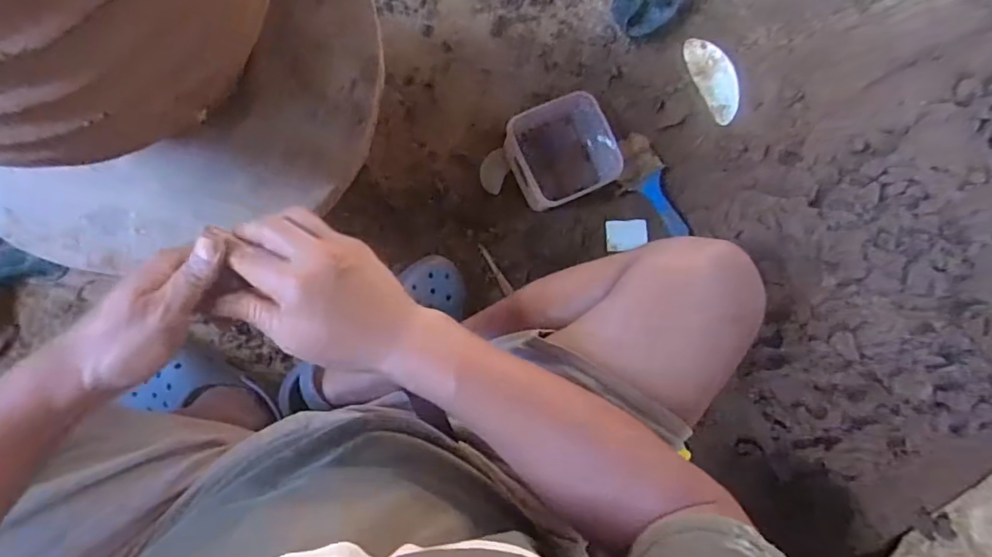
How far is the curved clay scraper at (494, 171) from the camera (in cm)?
80.7
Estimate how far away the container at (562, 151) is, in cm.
78.5
